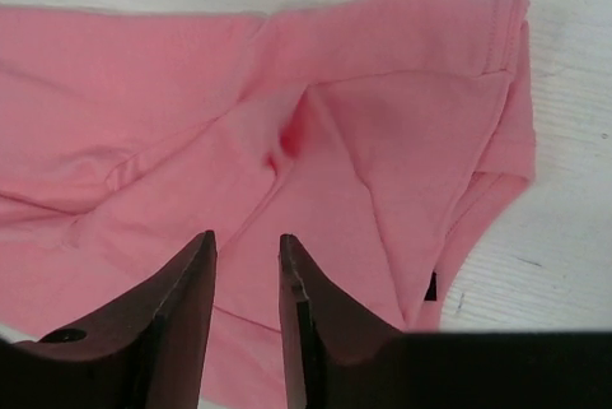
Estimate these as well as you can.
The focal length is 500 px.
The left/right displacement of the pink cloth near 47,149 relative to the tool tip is 12.8 cm left.
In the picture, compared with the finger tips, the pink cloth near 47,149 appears higher.
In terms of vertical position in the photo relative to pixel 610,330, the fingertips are further up.
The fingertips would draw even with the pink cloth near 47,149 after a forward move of 12.6 cm.
